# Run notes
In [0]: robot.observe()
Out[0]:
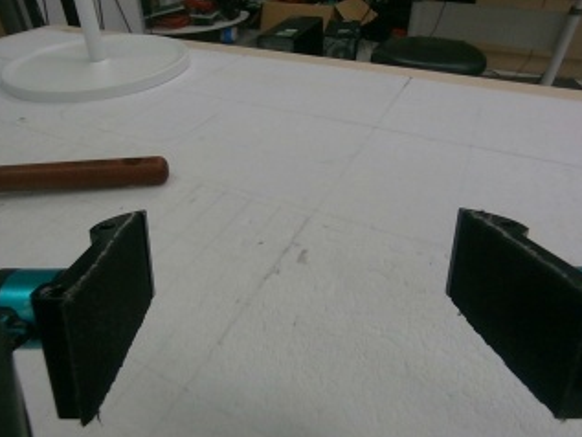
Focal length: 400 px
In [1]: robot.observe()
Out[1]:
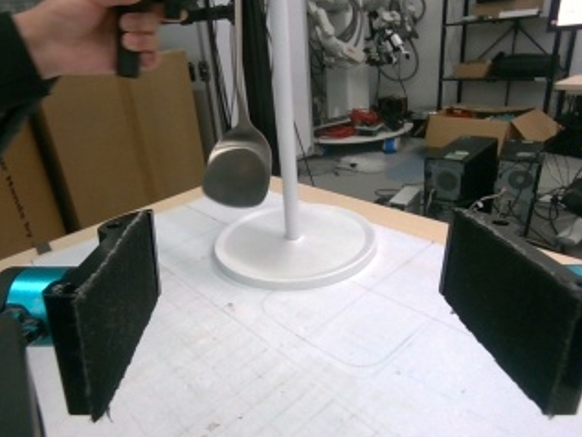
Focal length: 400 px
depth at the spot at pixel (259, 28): 1.516 m
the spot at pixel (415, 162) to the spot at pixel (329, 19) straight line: 1.253 m
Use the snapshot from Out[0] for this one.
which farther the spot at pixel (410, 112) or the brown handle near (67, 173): the spot at pixel (410, 112)
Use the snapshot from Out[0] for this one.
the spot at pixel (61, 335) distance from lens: 0.061 m
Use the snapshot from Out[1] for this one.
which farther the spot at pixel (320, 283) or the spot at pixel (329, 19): the spot at pixel (329, 19)
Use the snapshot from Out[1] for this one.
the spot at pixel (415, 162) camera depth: 2.860 m
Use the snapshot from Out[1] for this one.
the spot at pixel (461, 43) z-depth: 3.160 m
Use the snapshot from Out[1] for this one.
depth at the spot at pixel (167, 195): 2.041 m
